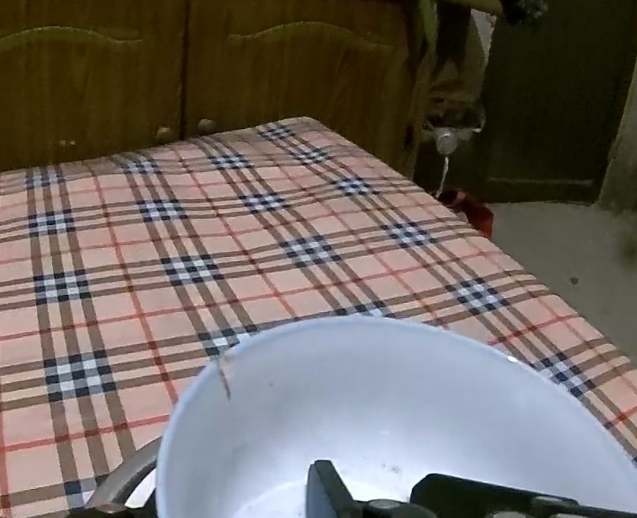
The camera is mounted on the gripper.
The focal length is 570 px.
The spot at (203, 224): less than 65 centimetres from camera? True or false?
true

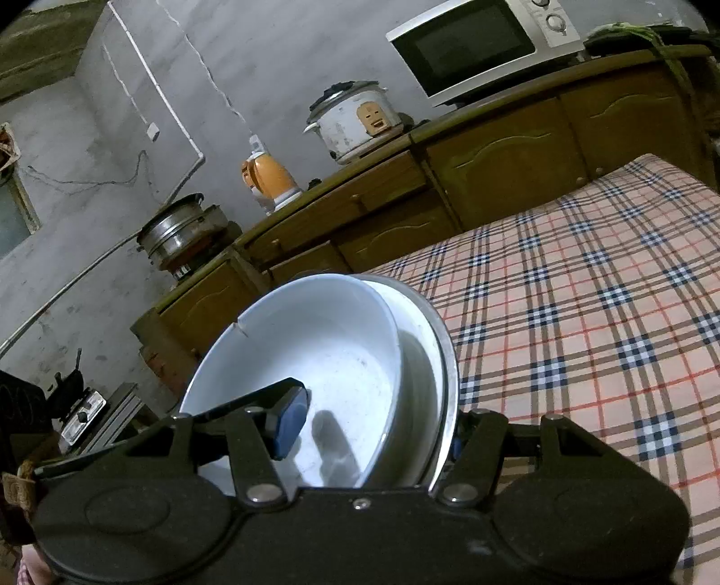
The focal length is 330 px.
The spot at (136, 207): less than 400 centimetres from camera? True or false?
true

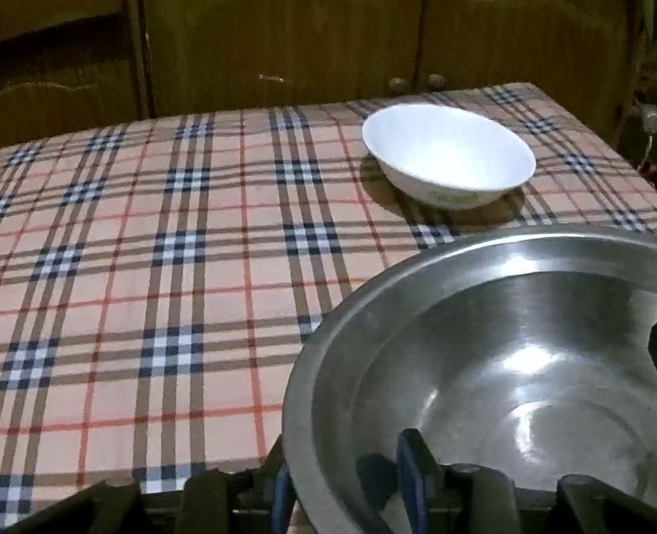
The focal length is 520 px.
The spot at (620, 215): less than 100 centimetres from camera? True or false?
true

